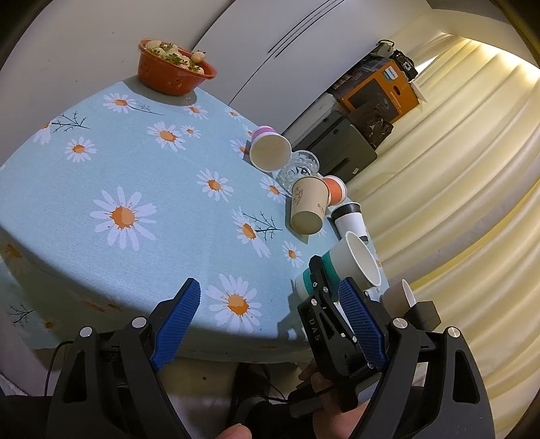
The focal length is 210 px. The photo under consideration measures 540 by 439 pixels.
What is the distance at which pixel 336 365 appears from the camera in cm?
14.0

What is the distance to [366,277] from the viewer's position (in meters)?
0.193

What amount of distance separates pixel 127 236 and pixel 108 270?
3.6 cm

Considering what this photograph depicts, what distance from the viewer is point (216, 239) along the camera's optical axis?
216 mm

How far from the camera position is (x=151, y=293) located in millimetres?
136

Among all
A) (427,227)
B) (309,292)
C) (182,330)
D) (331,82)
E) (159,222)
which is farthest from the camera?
(331,82)

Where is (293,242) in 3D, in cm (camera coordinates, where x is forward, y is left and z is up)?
(31.3, -3.4, -2.5)

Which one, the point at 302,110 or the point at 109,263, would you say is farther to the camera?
the point at 302,110

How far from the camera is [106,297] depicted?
0.364ft

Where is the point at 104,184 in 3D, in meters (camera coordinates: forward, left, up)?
(0.148, 0.158, 0.040)

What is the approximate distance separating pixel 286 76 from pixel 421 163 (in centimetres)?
111.8

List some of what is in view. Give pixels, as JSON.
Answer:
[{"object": "glass", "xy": [298, 168]}]

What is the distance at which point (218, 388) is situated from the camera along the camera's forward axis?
0.439 m

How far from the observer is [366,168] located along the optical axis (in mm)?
1316

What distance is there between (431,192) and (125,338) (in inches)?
51.74

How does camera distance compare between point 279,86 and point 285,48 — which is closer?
point 285,48

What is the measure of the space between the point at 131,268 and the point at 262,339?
0.139 metres

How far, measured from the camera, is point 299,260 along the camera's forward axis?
29.9cm
